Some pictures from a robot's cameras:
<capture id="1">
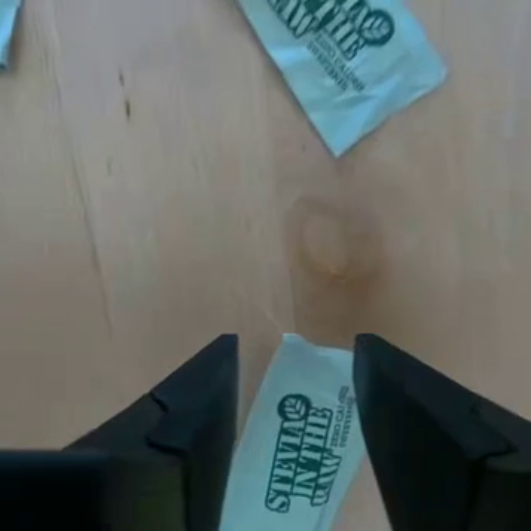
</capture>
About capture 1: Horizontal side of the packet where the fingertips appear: left
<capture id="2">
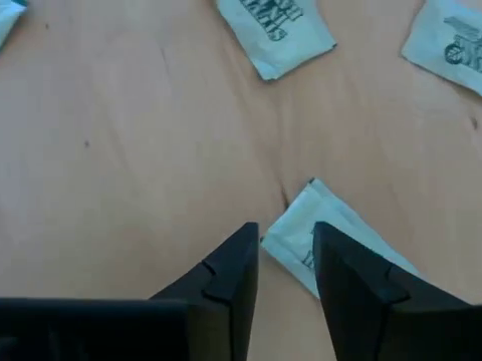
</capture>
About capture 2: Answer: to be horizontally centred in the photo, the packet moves left.
